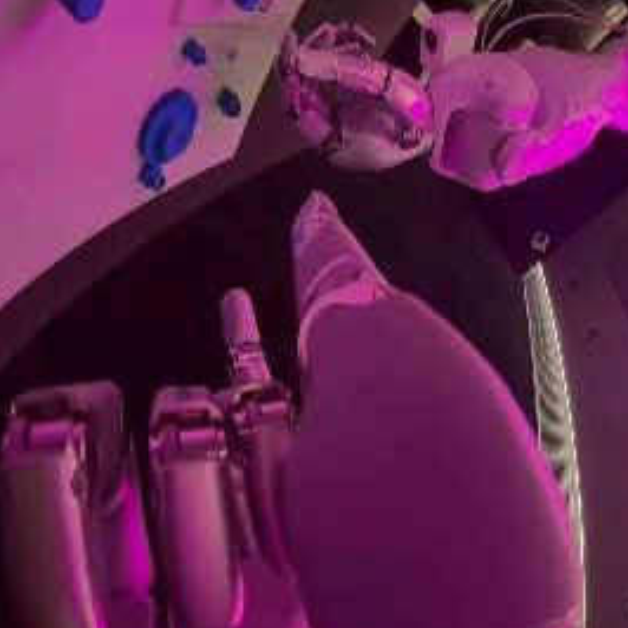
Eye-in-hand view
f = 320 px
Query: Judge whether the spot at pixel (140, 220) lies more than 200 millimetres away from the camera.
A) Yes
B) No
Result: A
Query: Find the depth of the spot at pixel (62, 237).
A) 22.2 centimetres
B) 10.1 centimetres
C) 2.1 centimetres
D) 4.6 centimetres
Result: A
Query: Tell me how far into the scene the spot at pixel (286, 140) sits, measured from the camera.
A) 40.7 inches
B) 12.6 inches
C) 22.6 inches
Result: C
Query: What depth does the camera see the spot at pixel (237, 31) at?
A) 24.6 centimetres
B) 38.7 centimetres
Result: A
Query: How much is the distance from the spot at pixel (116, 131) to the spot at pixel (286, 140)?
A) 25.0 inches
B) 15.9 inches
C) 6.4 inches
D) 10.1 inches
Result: B
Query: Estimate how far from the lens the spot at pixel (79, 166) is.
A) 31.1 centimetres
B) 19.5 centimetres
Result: B
